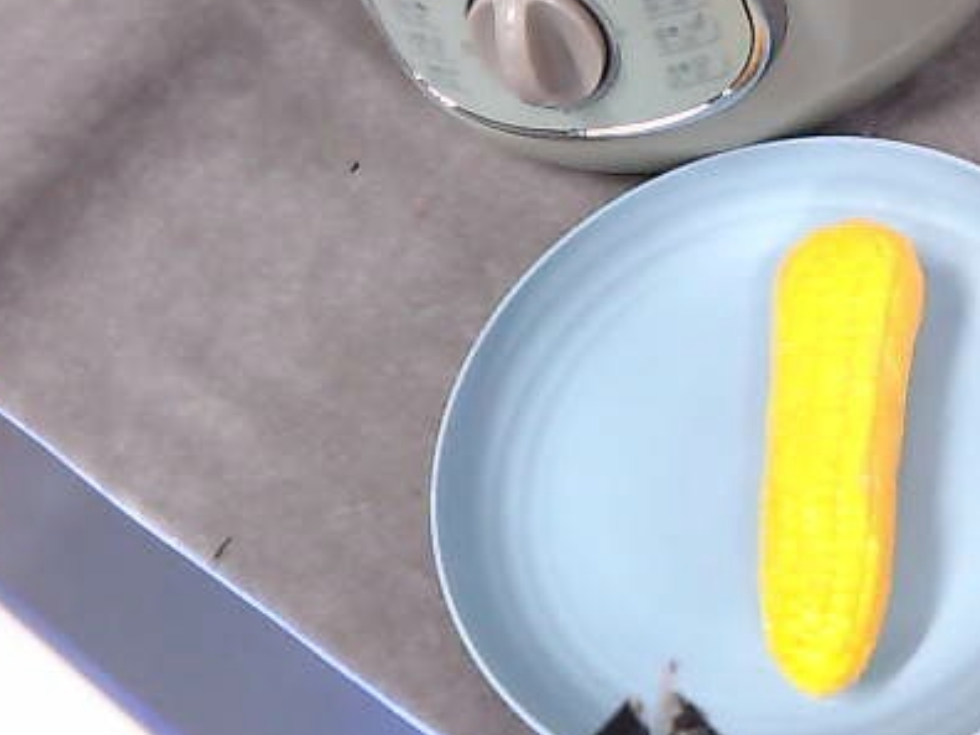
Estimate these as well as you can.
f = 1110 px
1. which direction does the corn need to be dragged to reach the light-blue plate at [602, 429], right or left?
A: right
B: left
B
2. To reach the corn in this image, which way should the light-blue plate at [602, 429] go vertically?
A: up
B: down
A
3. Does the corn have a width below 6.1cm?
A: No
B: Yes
B
